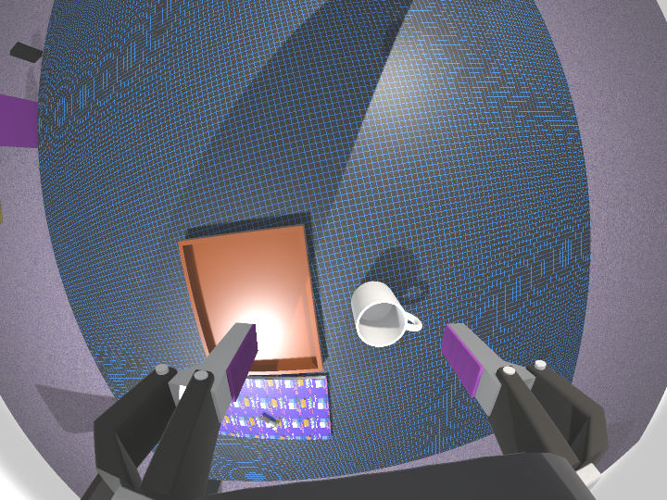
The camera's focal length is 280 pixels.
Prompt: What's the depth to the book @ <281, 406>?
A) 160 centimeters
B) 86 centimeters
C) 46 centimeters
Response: C

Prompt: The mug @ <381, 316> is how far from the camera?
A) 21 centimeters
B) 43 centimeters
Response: B

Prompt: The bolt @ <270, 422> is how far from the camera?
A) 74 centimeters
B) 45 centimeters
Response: B

